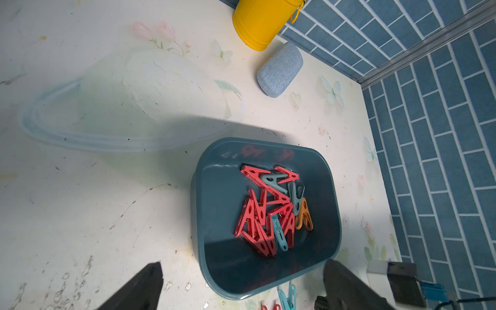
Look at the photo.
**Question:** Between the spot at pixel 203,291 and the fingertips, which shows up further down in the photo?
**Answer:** the spot at pixel 203,291

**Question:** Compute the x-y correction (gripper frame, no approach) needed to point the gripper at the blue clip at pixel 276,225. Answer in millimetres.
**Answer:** 54 mm right, 120 mm down

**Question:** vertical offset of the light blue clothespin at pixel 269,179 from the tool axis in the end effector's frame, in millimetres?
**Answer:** 70 mm down

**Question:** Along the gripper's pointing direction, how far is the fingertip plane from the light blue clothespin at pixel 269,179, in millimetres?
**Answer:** 197 mm

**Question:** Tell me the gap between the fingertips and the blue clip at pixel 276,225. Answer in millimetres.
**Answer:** 198 mm

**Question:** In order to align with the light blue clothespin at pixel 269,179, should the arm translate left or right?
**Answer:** right

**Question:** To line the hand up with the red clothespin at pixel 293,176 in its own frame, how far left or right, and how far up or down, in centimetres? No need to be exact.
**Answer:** 10 cm right, 8 cm down

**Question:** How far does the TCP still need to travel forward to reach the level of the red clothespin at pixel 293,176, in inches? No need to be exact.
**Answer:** 9 in

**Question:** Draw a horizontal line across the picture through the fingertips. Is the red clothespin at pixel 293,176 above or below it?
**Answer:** above

